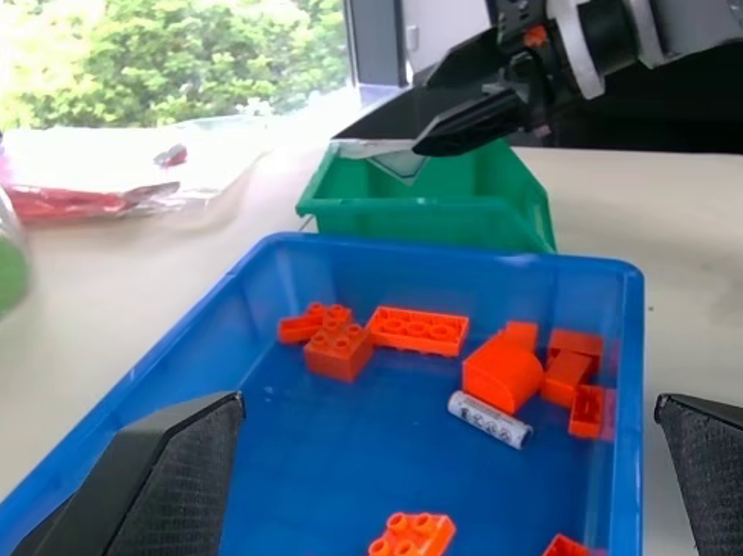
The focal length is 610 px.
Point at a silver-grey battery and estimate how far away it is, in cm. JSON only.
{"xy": [468, 410], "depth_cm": 30.9}
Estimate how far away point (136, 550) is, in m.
0.063
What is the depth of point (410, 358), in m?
0.362
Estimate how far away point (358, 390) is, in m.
0.346
